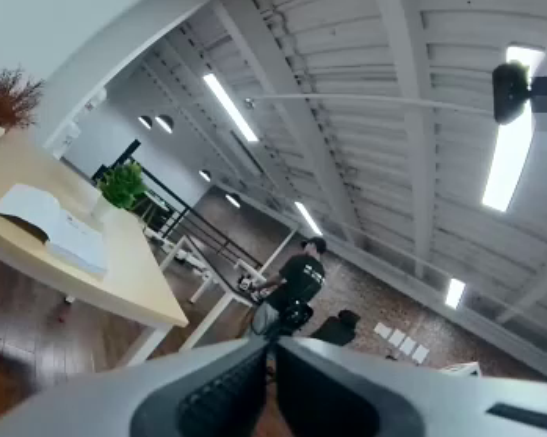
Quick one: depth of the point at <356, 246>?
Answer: 474.6 centimeters.
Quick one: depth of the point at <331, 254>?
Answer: 519.3 centimeters.
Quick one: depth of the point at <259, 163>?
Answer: 477.9 centimeters.
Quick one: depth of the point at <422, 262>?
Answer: 335.5 centimeters.
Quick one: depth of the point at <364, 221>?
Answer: 434.1 centimeters.
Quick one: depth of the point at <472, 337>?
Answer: 335.6 centimeters.
